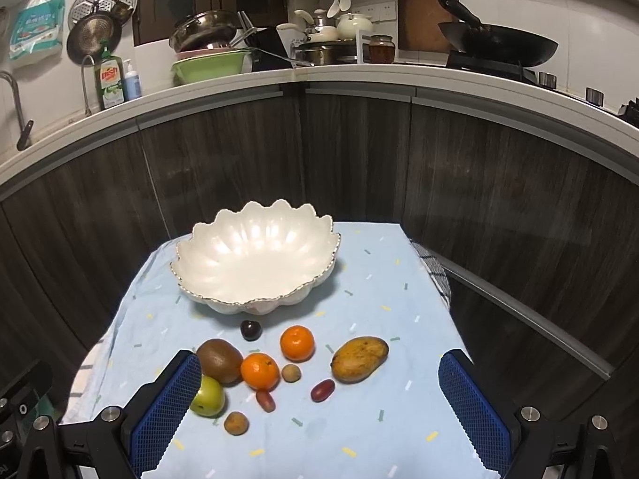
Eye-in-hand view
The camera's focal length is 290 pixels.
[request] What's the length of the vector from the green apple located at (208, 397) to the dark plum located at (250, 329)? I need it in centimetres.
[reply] 12.3 cm
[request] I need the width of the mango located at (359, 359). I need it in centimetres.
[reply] 4.8 cm
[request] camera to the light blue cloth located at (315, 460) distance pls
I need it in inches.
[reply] 10.0 in
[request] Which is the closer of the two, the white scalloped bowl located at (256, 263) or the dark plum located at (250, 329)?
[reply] the dark plum
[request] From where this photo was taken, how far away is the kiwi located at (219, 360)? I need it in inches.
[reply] 12.4 in
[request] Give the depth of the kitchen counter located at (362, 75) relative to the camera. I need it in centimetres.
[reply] 50.1 cm
